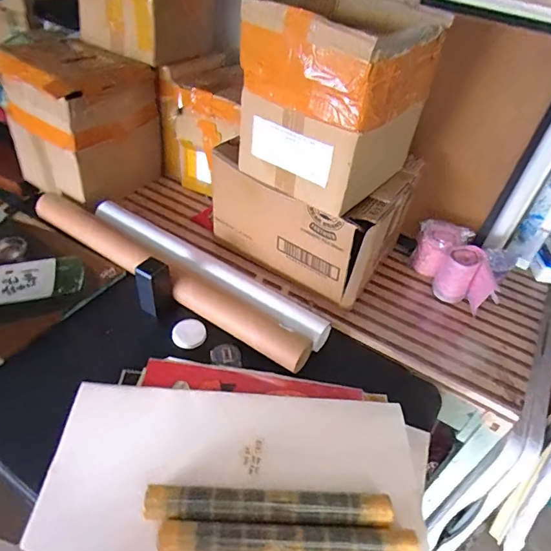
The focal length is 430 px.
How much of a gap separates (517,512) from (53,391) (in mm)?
1228

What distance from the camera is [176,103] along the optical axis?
3.776ft

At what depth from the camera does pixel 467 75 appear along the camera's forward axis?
115.9 centimetres

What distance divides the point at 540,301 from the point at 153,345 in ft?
3.200

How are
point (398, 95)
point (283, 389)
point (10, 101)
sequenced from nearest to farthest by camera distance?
point (398, 95) < point (283, 389) < point (10, 101)

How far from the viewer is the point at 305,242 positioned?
0.923 metres

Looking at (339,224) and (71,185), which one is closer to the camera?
(339,224)

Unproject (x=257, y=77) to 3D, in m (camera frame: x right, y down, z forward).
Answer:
(-0.033, -0.360, 0.789)

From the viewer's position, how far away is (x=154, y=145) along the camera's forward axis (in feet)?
4.076

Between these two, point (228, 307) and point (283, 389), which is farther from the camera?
point (228, 307)

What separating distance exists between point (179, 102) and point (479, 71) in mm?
797

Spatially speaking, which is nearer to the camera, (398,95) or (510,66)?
(398,95)

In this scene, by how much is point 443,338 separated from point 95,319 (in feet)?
2.604

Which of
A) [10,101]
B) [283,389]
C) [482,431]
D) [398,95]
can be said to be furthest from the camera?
[10,101]

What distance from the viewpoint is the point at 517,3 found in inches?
45.38

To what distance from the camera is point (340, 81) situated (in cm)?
68.7

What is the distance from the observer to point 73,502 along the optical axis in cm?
65.4

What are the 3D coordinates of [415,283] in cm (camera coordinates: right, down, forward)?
(35.7, 2.2, 111.4)

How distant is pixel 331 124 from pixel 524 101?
0.768 metres

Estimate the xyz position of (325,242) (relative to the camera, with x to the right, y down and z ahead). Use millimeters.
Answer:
(101, -67, 884)

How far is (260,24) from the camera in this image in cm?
70.1

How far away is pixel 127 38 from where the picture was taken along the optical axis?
1195 millimetres

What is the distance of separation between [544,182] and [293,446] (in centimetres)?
92.5
